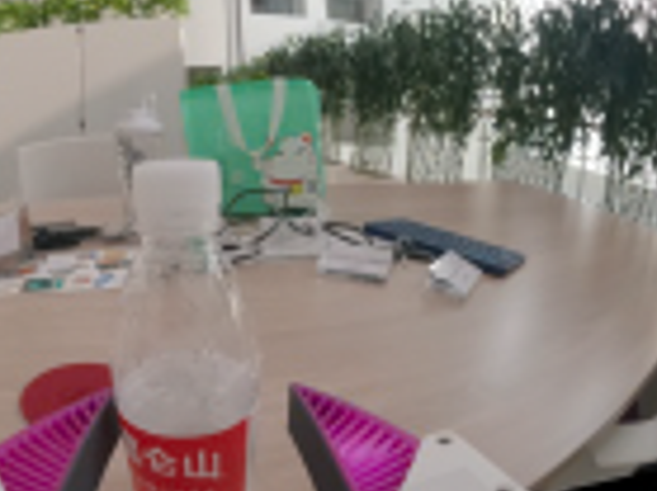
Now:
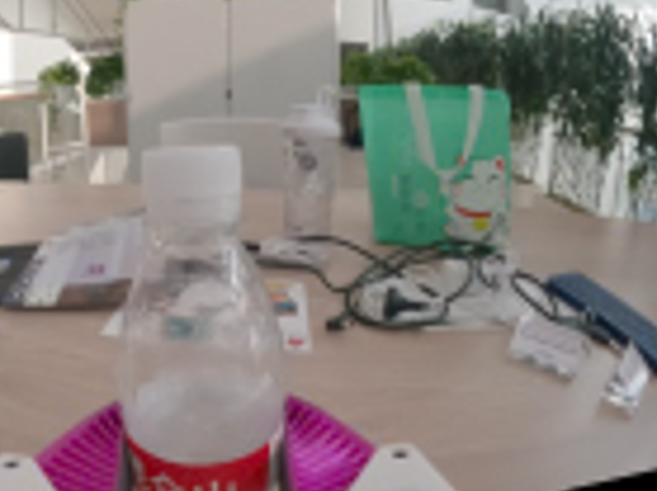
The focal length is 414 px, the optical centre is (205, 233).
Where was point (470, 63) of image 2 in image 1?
[319, 73]
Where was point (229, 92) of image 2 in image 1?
[82, 121]
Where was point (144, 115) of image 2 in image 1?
[3, 150]
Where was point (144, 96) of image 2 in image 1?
[3, 132]
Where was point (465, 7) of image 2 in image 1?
[317, 20]
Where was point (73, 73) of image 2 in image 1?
out of view
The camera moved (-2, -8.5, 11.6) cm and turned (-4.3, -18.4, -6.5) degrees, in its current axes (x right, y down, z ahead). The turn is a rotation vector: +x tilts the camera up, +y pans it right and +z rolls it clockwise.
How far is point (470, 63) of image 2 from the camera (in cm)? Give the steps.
Match in image 1: (319, 73)
Lens distortion: too large to triangulate
Estimated depth ~ 316.9 cm
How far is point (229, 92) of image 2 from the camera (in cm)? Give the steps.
Match in image 1: (82, 121)
Lens distortion: too large to triangulate
Estimated depth ~ 271.9 cm
